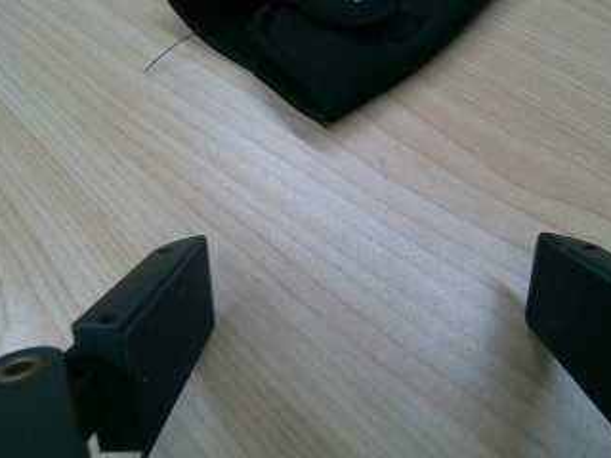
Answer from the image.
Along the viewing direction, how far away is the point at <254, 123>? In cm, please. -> 13.5 cm
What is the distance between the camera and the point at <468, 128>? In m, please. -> 0.129 m
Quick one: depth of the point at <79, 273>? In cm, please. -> 11.3 cm
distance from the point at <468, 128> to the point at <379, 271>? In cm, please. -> 5.8 cm
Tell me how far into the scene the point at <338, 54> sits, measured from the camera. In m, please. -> 0.132 m
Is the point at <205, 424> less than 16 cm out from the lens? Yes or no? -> Yes
